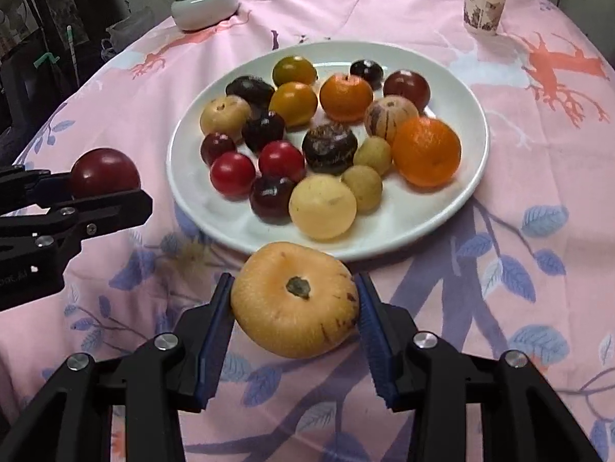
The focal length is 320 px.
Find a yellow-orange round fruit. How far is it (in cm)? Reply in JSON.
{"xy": [295, 298], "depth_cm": 10.1}
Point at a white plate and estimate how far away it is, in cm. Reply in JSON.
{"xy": [461, 194], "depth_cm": 16.7}
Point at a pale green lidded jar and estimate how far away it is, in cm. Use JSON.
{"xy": [204, 3], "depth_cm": 49.3}
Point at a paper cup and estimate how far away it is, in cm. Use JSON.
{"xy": [484, 3], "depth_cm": 31.0}
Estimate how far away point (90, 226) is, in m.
0.11
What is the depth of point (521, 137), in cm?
22.0
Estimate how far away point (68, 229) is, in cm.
9.9
